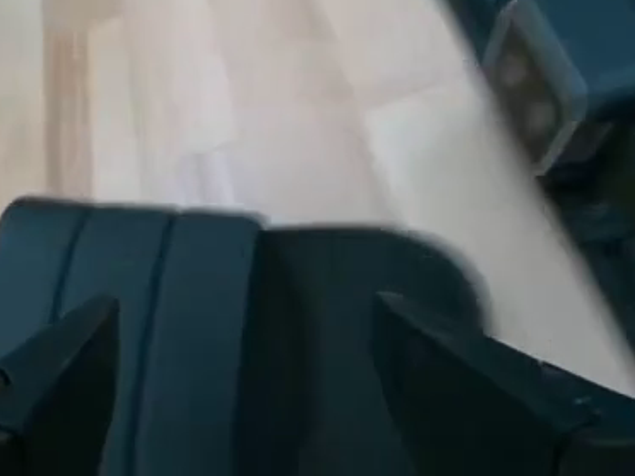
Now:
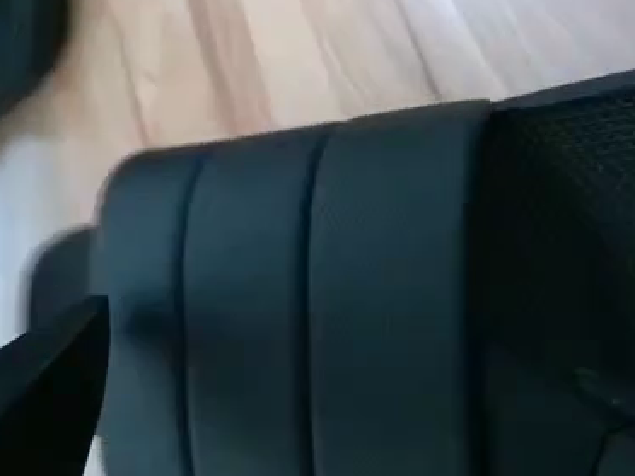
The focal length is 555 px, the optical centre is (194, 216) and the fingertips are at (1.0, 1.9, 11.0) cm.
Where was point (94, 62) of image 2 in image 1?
out of view
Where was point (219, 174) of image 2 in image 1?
[98, 228]
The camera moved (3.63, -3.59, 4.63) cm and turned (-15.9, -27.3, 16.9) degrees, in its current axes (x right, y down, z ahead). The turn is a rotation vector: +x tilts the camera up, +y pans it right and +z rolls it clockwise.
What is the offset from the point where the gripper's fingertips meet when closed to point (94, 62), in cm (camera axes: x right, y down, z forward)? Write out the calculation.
Same point in image 1: out of view, so can't triangulate
Depth by eye ≈ 27.6 cm
Right of the camera = (x - centre x) * depth / focal length = (94 - 194) * 27.6 / 555 = -5.0 cm
Down from the camera = (y - centre y) * depth / focal length = (62 - 216) * 27.6 / 555 = -7.7 cm
Offset = (right, down, depth) - fingertips = (-5.0, -7.7, 27.6) - (1.0, 1.9, 11.0) = (-6.0, -9.6, 16.6) cm
Between the fingers? no
